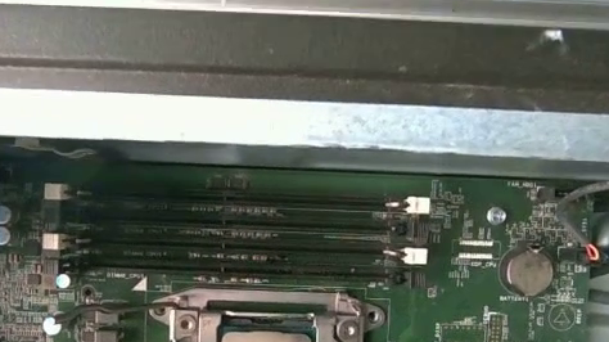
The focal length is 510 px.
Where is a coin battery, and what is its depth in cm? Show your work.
Pixel: (524, 268)
Edges: (499, 270), (554, 270)
Size in the image = 554 − 499 = 55 px
True size ≈ 2.4 cm
Depth = focal length × true size ÷ size in the image = 510 × 2.4 ÷ 55 = 22.3 cm
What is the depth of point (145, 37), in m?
0.073
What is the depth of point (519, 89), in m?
0.075
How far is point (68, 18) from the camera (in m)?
0.073
